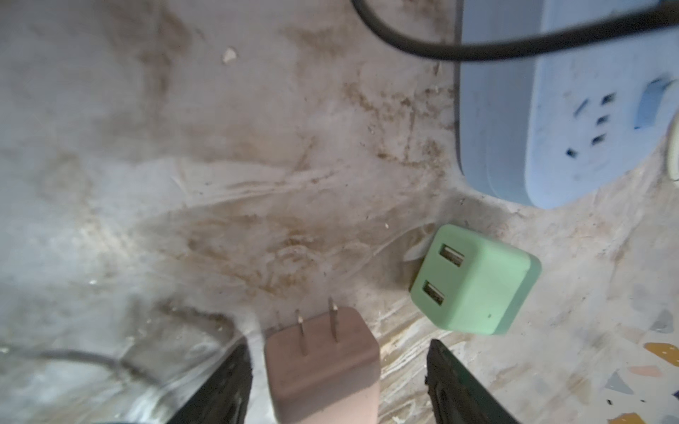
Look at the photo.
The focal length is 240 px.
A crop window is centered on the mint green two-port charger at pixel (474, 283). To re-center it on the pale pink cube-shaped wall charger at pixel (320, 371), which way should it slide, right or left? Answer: left
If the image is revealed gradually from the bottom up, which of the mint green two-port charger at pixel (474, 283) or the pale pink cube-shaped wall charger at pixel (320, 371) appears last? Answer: the mint green two-port charger
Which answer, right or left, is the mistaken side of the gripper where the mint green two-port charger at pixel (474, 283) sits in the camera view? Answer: left
